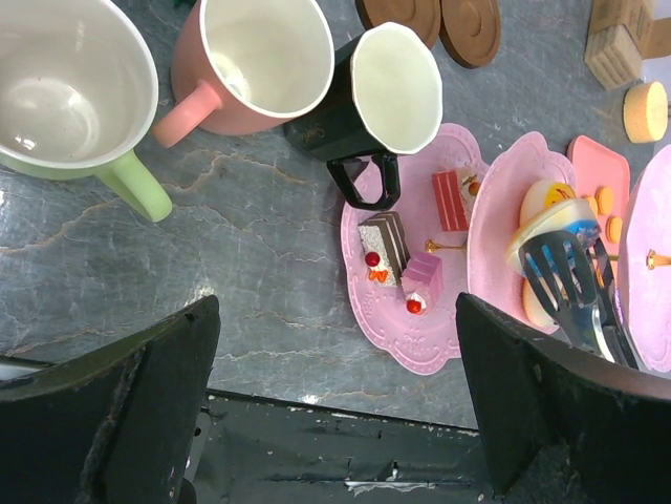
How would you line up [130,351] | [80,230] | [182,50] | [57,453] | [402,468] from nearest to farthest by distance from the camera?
1. [57,453]
2. [130,351]
3. [182,50]
4. [80,230]
5. [402,468]

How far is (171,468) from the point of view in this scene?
0.351 ft

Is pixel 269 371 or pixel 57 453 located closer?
pixel 57 453

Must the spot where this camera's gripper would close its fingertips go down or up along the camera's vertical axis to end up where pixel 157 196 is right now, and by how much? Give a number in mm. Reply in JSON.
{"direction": "up", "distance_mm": 48}

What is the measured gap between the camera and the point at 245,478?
33.0cm

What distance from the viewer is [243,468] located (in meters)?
0.329

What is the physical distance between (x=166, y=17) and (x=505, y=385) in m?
0.318

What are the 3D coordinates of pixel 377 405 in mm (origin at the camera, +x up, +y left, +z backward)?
(-155, -37, -417)

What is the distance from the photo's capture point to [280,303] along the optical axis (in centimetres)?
34.8

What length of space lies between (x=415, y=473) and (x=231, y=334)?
0.275 meters

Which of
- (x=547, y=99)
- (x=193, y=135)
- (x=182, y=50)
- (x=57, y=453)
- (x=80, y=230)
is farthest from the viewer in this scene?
(x=547, y=99)

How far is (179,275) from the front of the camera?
299mm

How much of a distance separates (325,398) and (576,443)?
0.326 m

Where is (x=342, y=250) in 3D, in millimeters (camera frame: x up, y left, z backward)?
(2, 0, -358)

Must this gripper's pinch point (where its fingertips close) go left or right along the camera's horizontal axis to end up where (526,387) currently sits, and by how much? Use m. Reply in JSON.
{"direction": "right", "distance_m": 0.043}

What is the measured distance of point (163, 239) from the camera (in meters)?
0.291

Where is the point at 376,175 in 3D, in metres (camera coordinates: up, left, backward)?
(0.072, -0.033, -0.384)

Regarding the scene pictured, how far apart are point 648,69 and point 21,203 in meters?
1.032

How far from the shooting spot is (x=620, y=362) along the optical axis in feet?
0.865

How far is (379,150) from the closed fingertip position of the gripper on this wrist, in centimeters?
15.2

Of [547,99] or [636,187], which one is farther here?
[547,99]

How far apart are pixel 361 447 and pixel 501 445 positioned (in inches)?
12.91

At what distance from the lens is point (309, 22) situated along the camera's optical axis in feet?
0.810

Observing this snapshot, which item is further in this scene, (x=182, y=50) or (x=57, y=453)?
(x=182, y=50)

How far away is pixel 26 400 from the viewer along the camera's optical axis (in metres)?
0.060

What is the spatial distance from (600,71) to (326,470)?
726 mm

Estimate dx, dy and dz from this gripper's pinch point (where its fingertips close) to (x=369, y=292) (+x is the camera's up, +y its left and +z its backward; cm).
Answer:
(-1.8, -2.9, -24.7)
